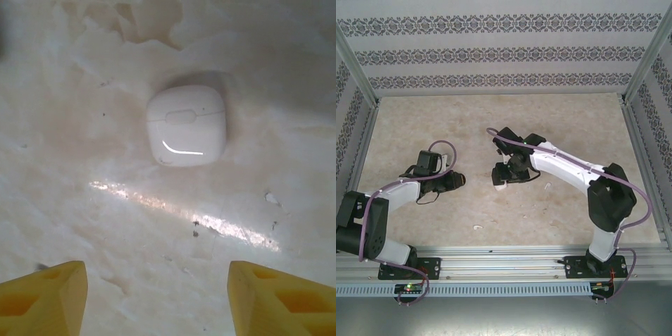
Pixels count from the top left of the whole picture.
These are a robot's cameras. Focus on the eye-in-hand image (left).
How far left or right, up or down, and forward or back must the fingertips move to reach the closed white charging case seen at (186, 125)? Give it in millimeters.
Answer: That's 16 mm to the right, 29 mm up and 76 mm forward.
